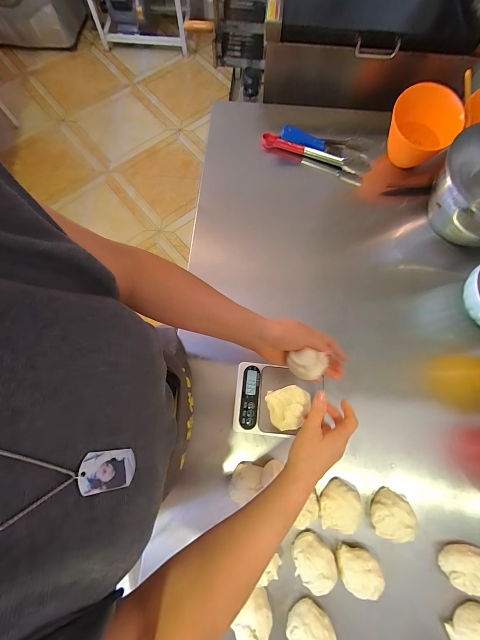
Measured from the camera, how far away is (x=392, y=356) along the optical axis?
3.389 feet

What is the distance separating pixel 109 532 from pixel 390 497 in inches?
18.76

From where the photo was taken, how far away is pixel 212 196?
1323 mm

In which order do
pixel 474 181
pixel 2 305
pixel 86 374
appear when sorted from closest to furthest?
pixel 2 305
pixel 86 374
pixel 474 181

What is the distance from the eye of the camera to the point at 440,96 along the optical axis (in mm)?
596

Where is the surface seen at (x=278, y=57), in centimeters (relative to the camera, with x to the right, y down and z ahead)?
(10.8, -73.2, 73.5)

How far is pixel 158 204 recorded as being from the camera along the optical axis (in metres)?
1.605

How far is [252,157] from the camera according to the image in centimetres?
104.2

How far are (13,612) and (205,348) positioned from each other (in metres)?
0.633

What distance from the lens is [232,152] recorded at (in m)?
1.066

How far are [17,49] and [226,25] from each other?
73.67 inches

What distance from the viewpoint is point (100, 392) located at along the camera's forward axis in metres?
0.209

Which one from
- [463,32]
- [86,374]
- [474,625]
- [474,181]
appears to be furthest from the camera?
[463,32]

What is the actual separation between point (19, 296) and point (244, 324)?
0.272 metres

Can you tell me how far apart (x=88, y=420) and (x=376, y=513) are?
50.5cm

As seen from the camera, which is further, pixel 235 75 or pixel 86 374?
pixel 235 75

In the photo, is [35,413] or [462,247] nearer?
[35,413]

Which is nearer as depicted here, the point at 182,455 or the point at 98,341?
the point at 98,341

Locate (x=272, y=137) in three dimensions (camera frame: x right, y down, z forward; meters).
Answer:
(0.086, -0.488, 0.706)

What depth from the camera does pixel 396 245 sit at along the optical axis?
797 mm

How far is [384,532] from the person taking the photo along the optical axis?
44.4 cm

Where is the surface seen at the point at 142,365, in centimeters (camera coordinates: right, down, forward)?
(-9.2, 4.3, 24.8)

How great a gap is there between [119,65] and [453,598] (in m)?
2.838
